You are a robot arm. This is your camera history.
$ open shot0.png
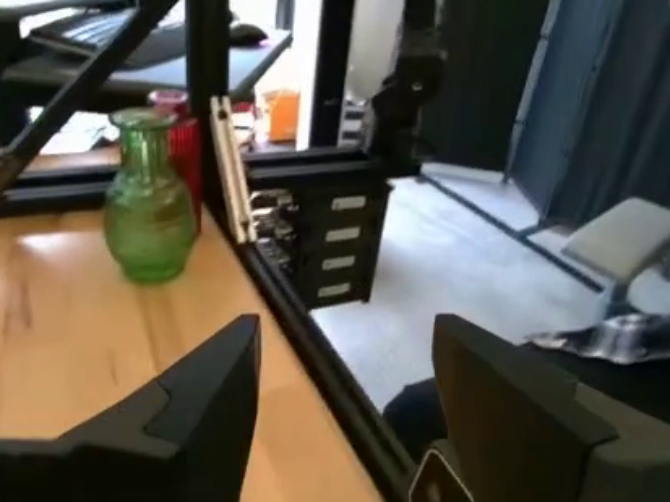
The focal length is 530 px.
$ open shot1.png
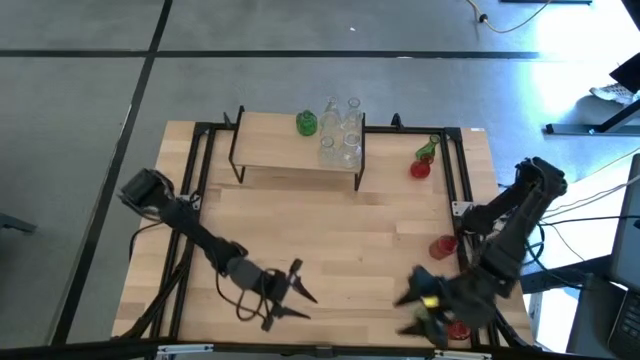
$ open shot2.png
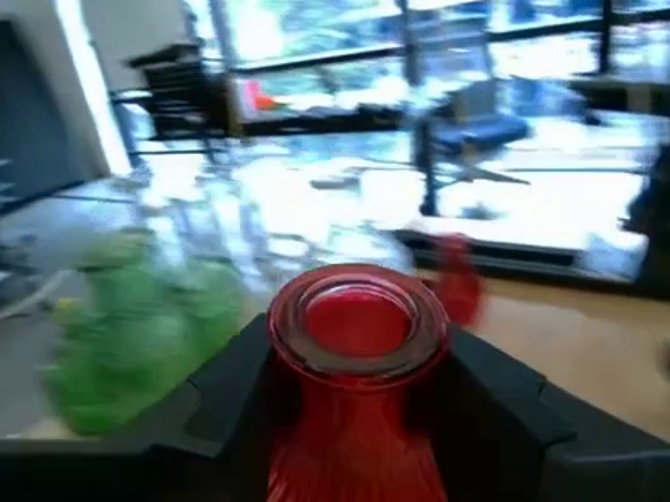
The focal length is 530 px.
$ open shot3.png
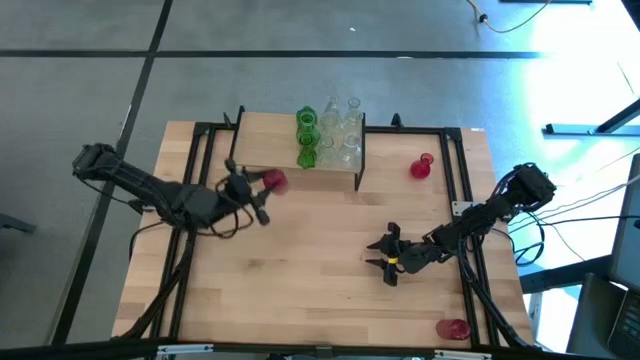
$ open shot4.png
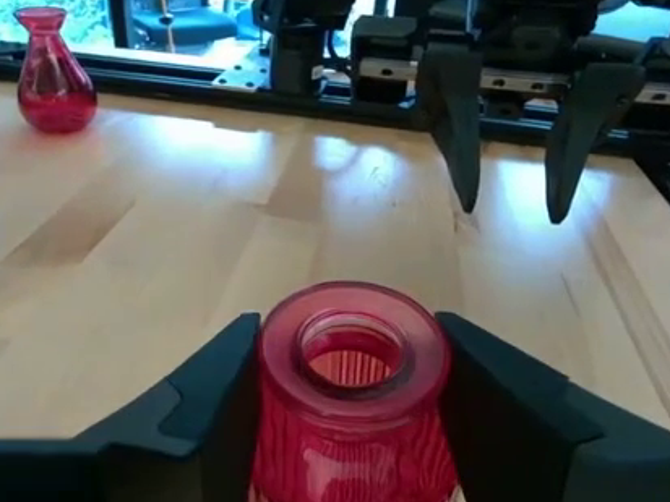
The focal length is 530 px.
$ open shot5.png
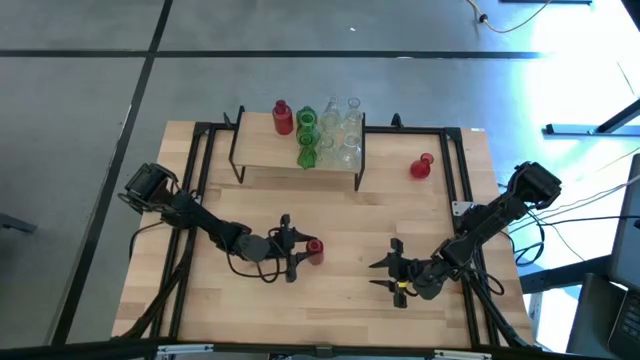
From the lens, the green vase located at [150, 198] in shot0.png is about 1.3 feet away.
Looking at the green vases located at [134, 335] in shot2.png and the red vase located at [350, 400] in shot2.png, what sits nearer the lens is the red vase.
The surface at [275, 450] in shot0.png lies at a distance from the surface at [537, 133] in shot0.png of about 8.8 feet.
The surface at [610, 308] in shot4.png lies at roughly 1.1 feet from the camera.
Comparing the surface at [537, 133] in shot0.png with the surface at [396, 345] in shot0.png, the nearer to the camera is the surface at [396, 345] in shot0.png.
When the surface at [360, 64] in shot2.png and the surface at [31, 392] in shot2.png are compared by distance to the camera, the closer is the surface at [31, 392] in shot2.png.
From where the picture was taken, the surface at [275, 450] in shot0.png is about 1.0 feet away.
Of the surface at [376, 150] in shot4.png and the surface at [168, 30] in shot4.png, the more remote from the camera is the surface at [168, 30] in shot4.png.
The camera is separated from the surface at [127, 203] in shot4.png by 1.2 feet.
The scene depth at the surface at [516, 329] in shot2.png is 2.0 feet.
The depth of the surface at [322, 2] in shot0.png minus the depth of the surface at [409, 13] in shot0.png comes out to 3.7 feet.
